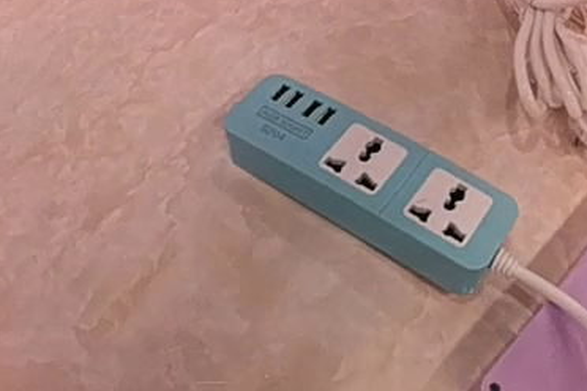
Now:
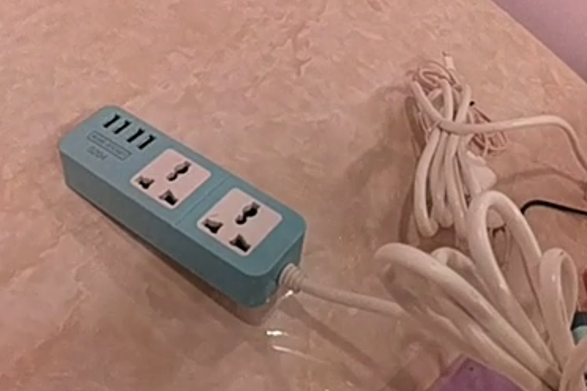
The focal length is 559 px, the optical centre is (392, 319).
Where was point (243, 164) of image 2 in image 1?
[330, 73]
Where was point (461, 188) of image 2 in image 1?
[566, 66]
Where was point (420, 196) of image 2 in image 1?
[522, 78]
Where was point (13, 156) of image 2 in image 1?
[88, 106]
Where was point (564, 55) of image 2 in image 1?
out of view
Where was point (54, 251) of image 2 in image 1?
[141, 188]
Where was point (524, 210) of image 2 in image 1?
out of view
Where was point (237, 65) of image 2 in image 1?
out of view
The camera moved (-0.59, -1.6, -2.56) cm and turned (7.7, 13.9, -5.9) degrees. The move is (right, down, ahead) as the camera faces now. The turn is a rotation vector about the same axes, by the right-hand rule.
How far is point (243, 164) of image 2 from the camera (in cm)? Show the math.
Same point in image 1: (330, 73)
Lens distortion: too large to triangulate
Estimated depth ≈ 35.6 cm
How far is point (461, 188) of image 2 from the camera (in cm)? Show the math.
Same point in image 1: (566, 66)
Lens distortion: too large to triangulate
Estimated depth ≈ 35.7 cm
